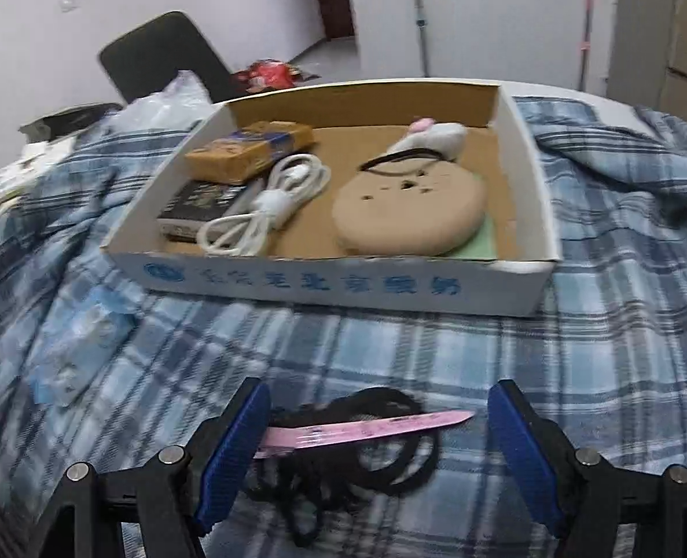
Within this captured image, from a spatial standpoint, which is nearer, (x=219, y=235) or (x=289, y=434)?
(x=289, y=434)

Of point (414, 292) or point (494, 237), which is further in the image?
point (494, 237)

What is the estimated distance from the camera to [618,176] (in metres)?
0.184

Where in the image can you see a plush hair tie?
(432,138)

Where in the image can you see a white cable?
(267, 204)

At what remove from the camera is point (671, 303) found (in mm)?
132

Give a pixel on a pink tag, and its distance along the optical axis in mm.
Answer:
(372, 427), 120 mm

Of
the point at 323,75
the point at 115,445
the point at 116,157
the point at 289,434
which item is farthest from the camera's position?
the point at 323,75

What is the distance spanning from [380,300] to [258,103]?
225 millimetres

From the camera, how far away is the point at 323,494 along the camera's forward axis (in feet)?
0.370

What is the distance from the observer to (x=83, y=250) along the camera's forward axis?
0.858 feet

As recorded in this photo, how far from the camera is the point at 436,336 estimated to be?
0.155 meters

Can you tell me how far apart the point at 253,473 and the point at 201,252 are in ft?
0.473

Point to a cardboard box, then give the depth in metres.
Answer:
(331, 284), 0.154 metres

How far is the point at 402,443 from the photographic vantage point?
126 millimetres

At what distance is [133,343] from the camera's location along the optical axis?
0.186 metres

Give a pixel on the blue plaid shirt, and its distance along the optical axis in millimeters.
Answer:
[638,366], 112 millimeters

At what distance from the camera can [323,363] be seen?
0.514ft

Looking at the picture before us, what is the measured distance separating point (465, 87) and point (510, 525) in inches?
10.87

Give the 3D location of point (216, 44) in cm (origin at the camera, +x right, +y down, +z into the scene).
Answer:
(-94.8, -167.5, 203.7)

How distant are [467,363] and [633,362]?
0.259 ft

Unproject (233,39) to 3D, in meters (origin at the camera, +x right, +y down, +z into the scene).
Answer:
(-0.881, -1.822, 2.180)
